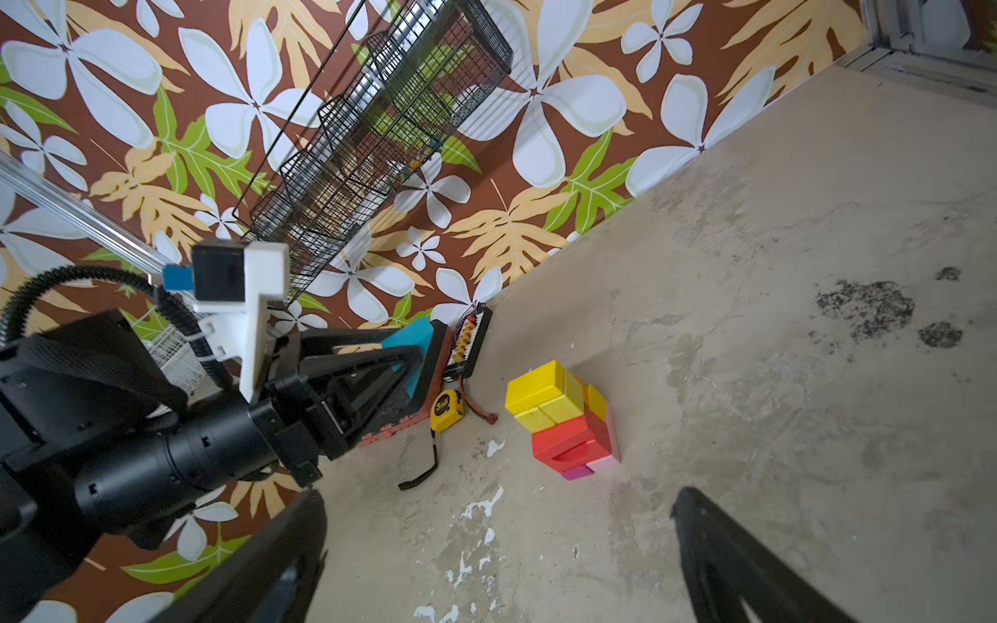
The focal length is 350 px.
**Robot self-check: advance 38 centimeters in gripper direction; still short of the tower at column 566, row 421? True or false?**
false

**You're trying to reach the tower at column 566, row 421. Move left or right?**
Compared with the jaws, the tower at column 566, row 421 is off to the right.

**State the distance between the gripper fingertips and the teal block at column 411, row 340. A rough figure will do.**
Distance from the claw tips to the teal block at column 411, row 340 is estimated at 19 centimeters.

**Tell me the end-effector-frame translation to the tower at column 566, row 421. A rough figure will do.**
Using the gripper's own axes, the move from the fingertips to the tower at column 566, row 421 is 7 centimeters to the right, 14 centimeters down and 18 centimeters forward.

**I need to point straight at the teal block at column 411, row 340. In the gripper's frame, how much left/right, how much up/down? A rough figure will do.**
The alignment correction needed for the teal block at column 411, row 340 in the tool frame is 6 centimeters to the left and 5 centimeters down.

